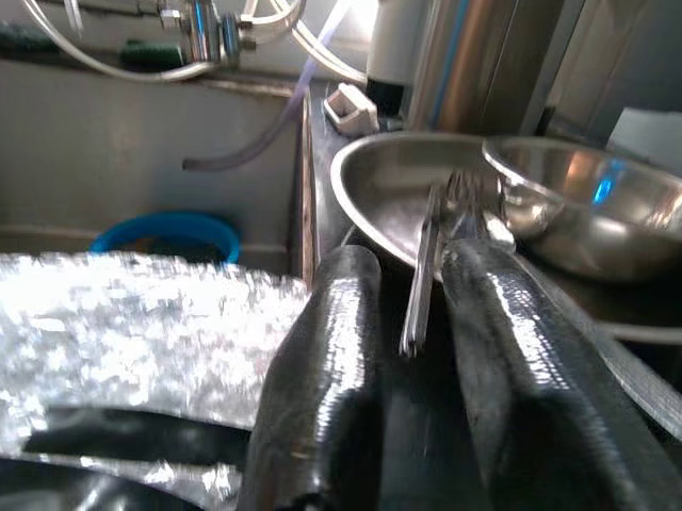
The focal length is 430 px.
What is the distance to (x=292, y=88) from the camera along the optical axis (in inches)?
19.04

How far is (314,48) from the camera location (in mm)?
435

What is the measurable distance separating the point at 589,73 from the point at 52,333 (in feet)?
2.048

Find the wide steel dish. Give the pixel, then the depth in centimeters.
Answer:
(400,192), 24.1 centimeters

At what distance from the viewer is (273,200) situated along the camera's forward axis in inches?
21.65

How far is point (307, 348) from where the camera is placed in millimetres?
64

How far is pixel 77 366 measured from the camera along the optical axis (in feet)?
0.359

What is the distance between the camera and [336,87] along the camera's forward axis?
1.519ft

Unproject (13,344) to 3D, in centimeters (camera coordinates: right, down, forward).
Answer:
(-8.7, 2.3, 11.3)

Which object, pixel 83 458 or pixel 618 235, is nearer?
pixel 83 458

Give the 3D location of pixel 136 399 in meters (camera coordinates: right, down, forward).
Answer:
(-0.050, 0.035, 0.104)

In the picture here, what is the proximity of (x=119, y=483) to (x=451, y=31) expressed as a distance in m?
0.319

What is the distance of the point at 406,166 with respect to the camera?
0.254 metres

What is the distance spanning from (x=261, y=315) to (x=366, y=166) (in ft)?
0.412

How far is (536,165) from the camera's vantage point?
23.4cm

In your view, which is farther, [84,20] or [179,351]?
[84,20]

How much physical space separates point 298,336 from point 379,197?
16.9 centimetres

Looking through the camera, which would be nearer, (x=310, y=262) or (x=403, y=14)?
(x=310, y=262)

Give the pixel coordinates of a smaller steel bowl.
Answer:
(597, 203)
